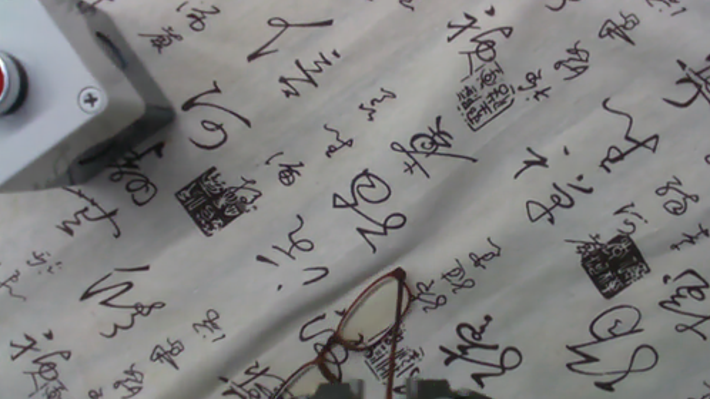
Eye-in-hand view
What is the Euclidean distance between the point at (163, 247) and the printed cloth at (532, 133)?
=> A string stretched from the point at (163, 247) to the printed cloth at (532, 133) would measure 8.6 inches.
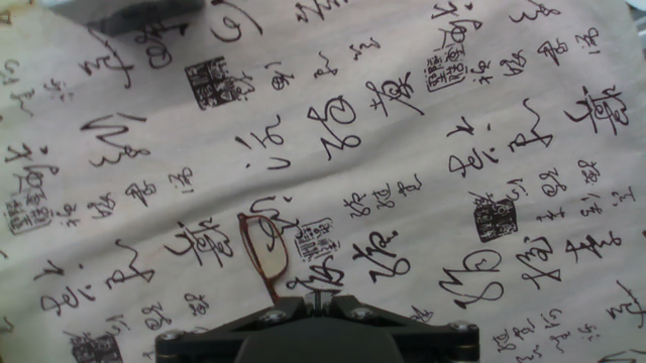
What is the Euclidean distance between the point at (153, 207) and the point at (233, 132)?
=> A string stretched from the point at (153, 207) to the point at (233, 132) would measure 3.0 inches.
